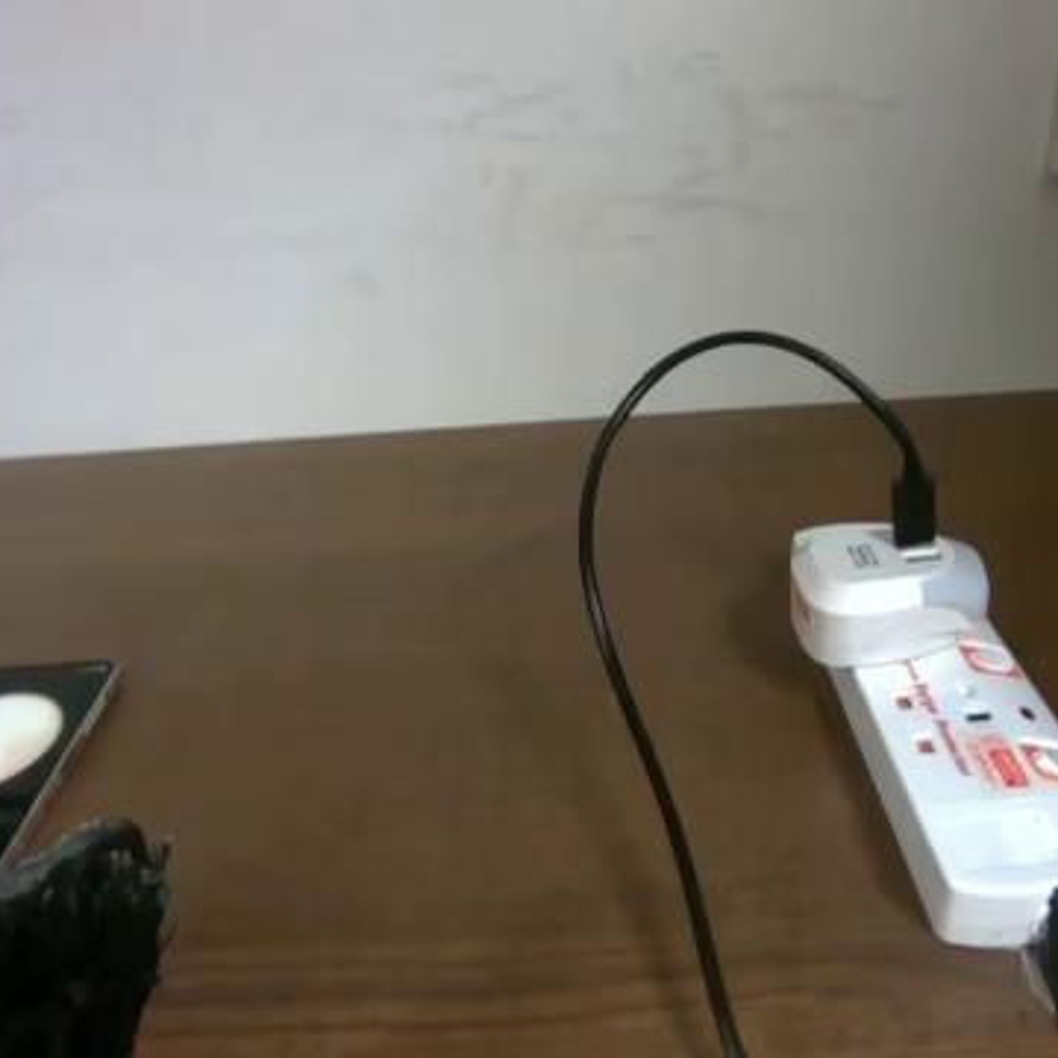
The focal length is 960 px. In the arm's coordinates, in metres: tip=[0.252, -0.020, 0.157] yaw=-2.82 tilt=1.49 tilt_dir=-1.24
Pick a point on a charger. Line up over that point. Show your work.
Charger: pixel (871, 603)
Spot straight below the gripper: below the picture
Error right in the picture ≈ 0.083 m
Error up in the picture ≈ 0.222 m
Picture right, in the arm's axes = (cos(yaw), sin(yaw)) = (cos(-2.82), sin(-2.82)) = (-0.949, -0.316)
Picture up, in the arm's axes = (-sin(yaw), cos(yaw)) = (0.316, -0.949)
Move = error right × picture right + error up × picture up = 0.083 × (-0.949, -0.316) + 0.222 × (0.316, -0.949) = (-0.009, -0.237) m
Target = tip + move = (0.252, -0.020) + (-0.009, -0.237) = (0.243, -0.257) m
Length of the move = √((-0.009)² + (-0.237)²) = 0.237 m
Lined up before moving (within 0.02 m)? 0.237 ≥ 0.02, so no
